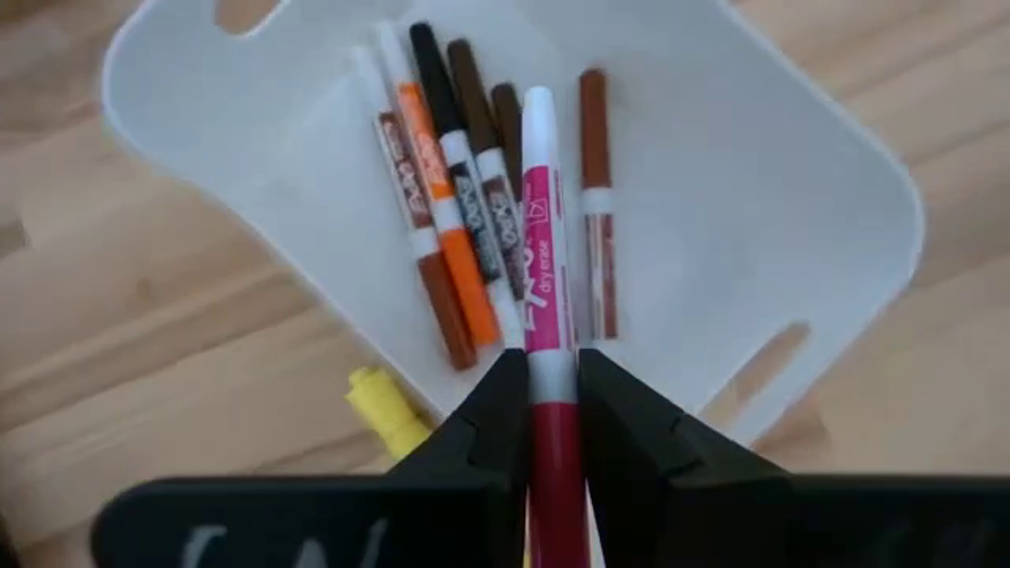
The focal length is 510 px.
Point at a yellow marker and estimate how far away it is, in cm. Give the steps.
Location: (376, 399)
Opposite edges: (368, 423), (401, 396)
Size in the image = √((401 - 368)² + (423 - 396)²) = 43 px
Actual size ≈ 1.7 cm
Distance from the camera = focal length · actual size / size in the image = 510 · 1.7 / 43 = 20.2 cm
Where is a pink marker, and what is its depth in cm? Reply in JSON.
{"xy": [556, 530], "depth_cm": 8.3}
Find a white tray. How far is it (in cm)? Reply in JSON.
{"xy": [769, 207], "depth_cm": 21.1}
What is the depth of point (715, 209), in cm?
21.1
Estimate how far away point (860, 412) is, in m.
0.21
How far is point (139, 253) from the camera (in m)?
0.22
